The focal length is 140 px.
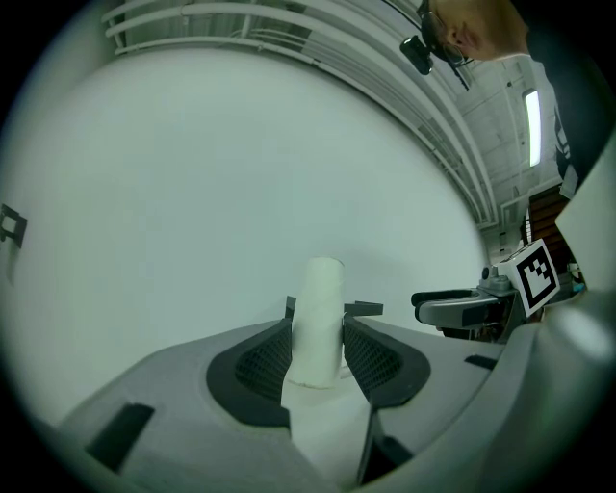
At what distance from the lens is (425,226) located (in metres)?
0.627

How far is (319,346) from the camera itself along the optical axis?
103mm

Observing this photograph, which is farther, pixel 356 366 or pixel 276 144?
pixel 276 144

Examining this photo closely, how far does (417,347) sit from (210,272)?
29.6cm

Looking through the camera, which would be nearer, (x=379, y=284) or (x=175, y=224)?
(x=175, y=224)

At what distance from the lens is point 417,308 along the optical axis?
14.0cm

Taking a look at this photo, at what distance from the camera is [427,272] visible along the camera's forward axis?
1.730 ft

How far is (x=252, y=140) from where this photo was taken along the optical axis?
0.335 metres

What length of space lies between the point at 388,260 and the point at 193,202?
53.5 cm

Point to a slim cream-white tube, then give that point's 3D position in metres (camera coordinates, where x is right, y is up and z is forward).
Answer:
[320, 323], at (0.007, -0.062, 0.108)

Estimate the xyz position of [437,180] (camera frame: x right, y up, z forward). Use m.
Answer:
(1.185, 0.616, 1.040)

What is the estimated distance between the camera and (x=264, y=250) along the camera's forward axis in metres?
0.283

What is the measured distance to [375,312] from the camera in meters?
0.248

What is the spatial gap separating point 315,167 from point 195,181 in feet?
1.036

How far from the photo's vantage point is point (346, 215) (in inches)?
15.68

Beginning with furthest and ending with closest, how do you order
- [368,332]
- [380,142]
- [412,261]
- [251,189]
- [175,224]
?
[380,142] > [412,261] > [251,189] > [175,224] > [368,332]

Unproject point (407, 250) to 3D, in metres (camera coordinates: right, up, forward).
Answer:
(0.365, -0.018, 0.492)

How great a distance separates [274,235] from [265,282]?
9.9cm
